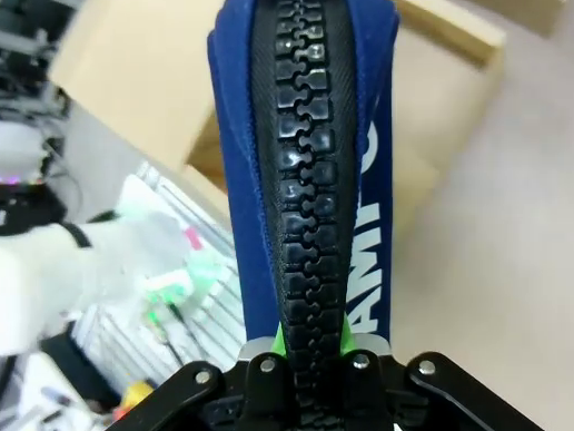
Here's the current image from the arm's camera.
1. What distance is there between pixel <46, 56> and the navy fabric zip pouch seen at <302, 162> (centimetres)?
202.8 cm.
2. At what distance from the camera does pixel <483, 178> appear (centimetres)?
32.8 cm.
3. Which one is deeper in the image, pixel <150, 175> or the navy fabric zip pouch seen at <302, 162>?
Pixel <150, 175>.
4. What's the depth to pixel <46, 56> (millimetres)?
1591 mm.
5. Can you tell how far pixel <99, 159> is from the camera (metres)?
1.845 m.
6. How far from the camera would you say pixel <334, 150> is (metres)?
0.092 m.
